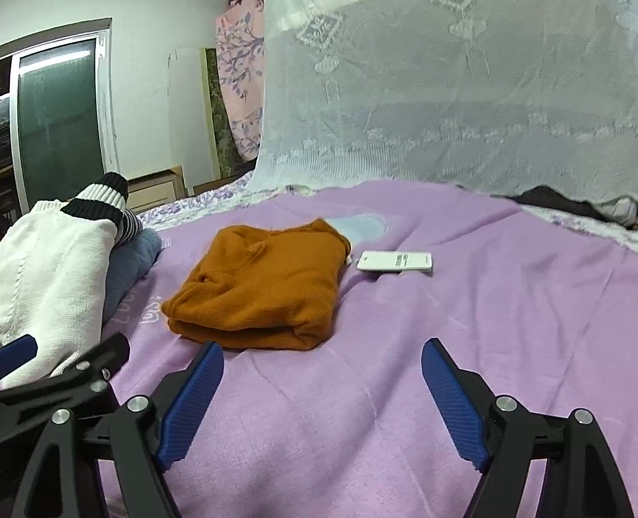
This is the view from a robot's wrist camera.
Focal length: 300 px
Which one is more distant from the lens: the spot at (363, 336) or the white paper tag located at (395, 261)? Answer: the white paper tag located at (395, 261)
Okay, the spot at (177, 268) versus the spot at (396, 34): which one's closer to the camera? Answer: the spot at (177, 268)
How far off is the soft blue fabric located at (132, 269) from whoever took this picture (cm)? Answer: 36.7 centimetres
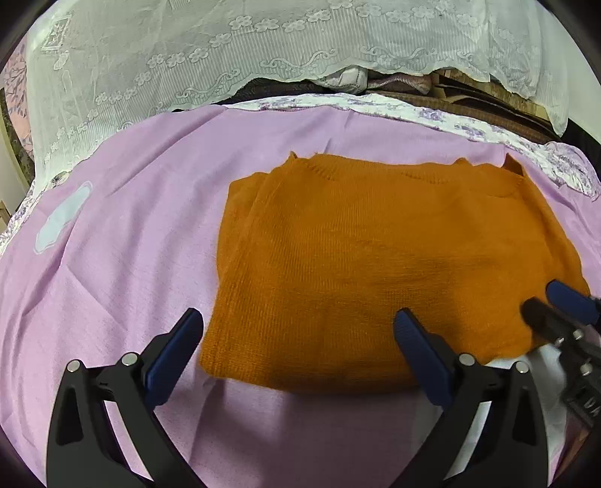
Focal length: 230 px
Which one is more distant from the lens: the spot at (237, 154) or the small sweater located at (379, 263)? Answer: the spot at (237, 154)
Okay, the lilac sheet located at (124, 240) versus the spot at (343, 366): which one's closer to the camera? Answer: the spot at (343, 366)
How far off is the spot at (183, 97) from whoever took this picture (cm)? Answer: 43.3 centimetres
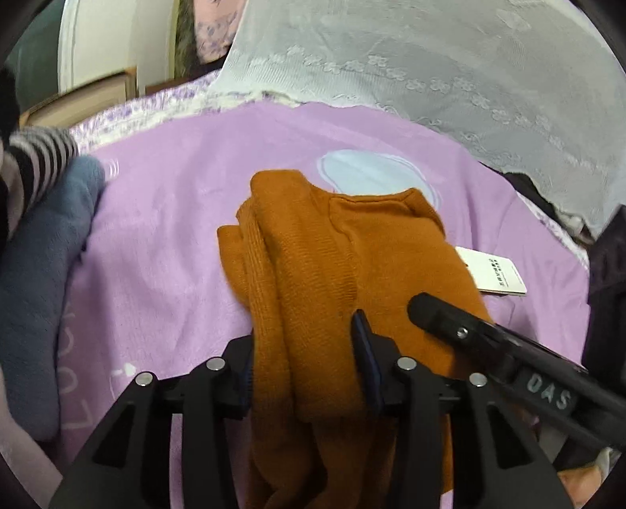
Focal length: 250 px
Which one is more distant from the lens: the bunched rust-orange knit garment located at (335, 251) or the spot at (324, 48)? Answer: the spot at (324, 48)
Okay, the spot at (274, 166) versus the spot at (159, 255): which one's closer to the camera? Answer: the spot at (159, 255)
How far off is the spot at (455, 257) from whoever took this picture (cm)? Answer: 13.9 centimetres
